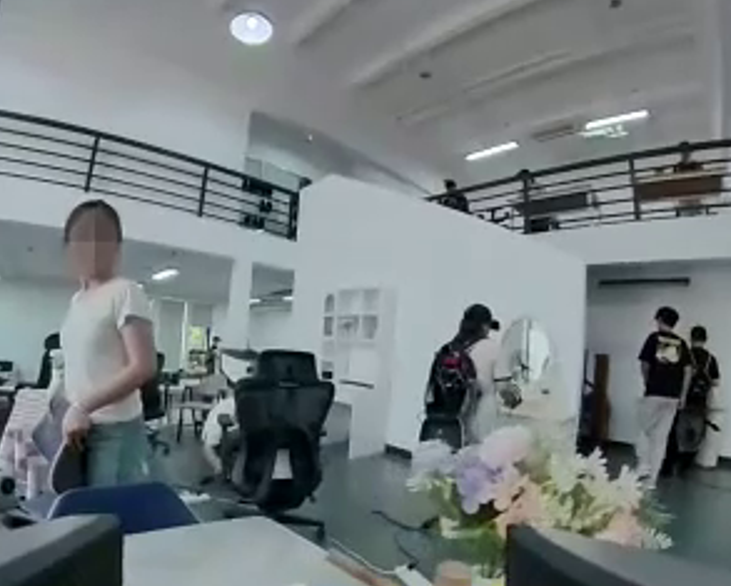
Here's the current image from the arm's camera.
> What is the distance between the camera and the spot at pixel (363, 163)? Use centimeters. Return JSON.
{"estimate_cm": 768.4}
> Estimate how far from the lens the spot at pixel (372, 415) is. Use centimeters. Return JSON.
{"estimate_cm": 405.9}
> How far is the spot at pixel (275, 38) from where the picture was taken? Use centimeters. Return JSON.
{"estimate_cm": 594.7}
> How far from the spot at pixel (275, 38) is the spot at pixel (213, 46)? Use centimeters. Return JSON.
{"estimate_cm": 121.5}
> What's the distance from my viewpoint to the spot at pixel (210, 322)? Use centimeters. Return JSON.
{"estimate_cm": 870.6}
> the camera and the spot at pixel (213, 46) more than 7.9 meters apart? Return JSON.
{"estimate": false}
